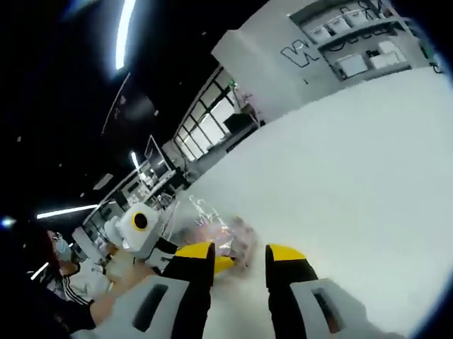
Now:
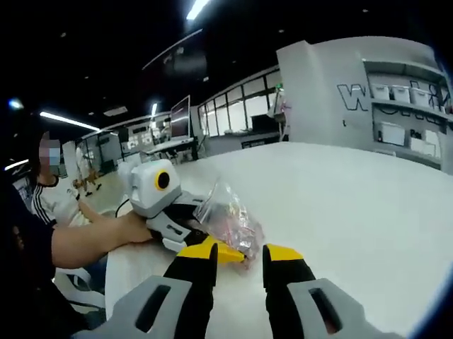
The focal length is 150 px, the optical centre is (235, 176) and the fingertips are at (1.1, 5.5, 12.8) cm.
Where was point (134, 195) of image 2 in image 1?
[125, 245]
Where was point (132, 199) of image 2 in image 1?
[125, 249]
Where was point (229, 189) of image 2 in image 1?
[201, 201]
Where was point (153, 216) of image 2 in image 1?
[148, 255]
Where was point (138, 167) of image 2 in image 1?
[119, 219]
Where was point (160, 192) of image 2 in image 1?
[142, 232]
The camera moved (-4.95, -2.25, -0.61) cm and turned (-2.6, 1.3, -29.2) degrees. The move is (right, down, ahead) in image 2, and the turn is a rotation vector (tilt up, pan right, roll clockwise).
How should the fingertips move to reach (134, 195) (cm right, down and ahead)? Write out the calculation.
Match in image 1: (125, 245)
Lens distortion: too large to triangulate
Depth by eye ≈ 16.0 cm
Right of the camera ≈ -13.0 cm
Down from the camera ≈ 2.6 cm
Offset = (right, down, depth) − fingertips = (-13.0, 2.6, 16.0) − (1.1, 5.5, 12.8) = (-14.1, -2.9, 3.2) cm
Would the fingertips close on that exact spot? no
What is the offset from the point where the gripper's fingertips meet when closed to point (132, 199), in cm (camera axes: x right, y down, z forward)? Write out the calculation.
Match in image 1: (125, 249)
Lens distortion: too large to triangulate
Depth by eye ≈ 16.1 cm
Right of the camera ≈ -13.7 cm
Down from the camera ≈ 3.1 cm
Offset = (right, down, depth) − fingertips = (-13.7, 3.1, 16.1) − (1.1, 5.5, 12.8) = (-14.8, -2.4, 3.3) cm
Would the fingertips close on that exact spot? no
